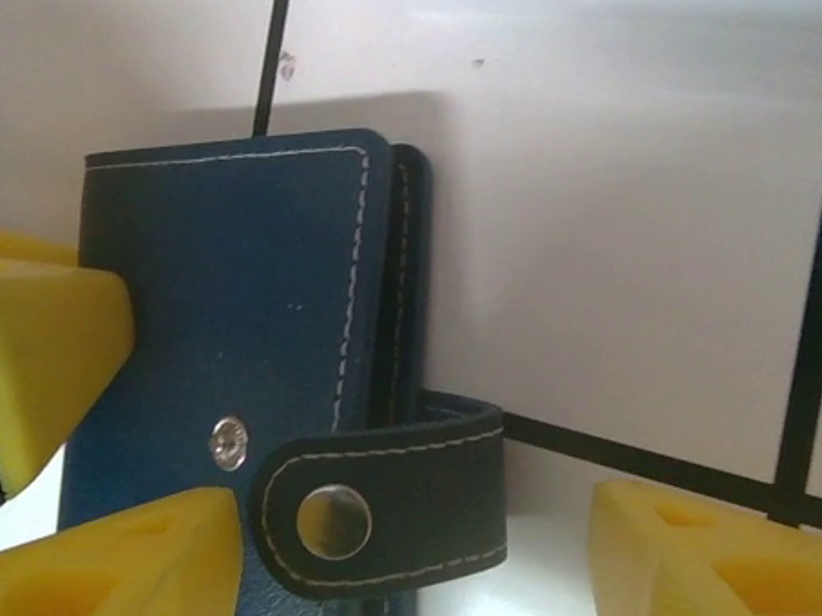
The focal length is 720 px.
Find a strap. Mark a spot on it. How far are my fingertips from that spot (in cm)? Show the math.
Where the fingertips would meet: pixel (413, 521), depth ≈ 9.3 cm
Strap: pixel (424, 481), depth ≈ 9.7 cm
Ahead = object depth − fingertip depth = 9.7 − 9.3 = 0.4 cm
Right of the fingertips ≈ 0.2 cm
Down from the fingertips ≈ -0.4 cm
Straight-line distance = √(ahead² + right² + down²) = √(0.4² + 0.2² + (-0.4)²) = 0.6 cm
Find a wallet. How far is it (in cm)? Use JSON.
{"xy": [272, 258], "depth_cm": 11.6}
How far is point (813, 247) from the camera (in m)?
0.094
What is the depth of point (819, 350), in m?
0.093
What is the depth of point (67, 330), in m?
0.117
